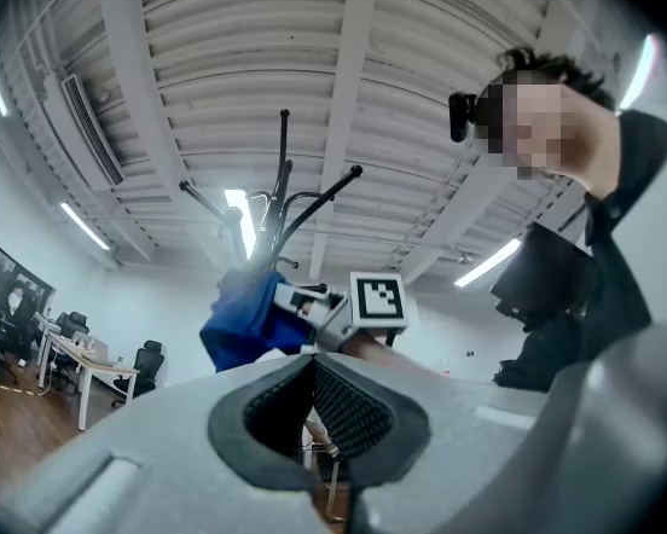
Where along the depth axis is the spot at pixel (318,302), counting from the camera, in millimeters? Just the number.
220
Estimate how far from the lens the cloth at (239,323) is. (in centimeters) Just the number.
18.8
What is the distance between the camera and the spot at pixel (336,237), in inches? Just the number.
105.8
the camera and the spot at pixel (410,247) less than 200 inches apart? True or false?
true
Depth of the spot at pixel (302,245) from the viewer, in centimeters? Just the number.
287.1
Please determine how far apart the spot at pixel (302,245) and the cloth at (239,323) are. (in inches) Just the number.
107.9
